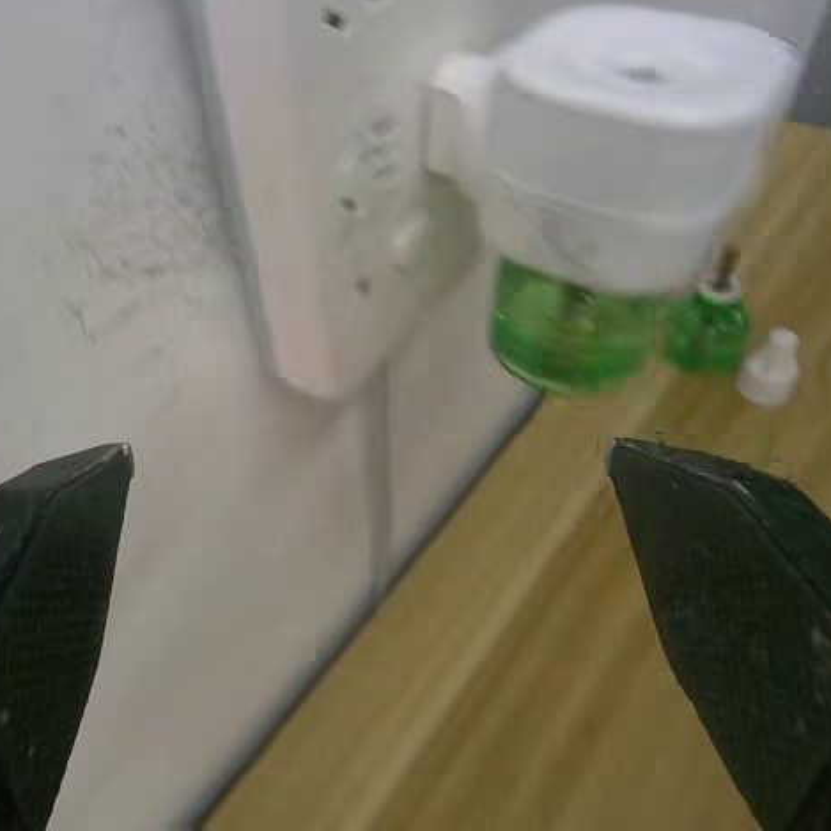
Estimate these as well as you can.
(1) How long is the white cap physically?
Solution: 47mm
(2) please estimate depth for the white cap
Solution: 393mm
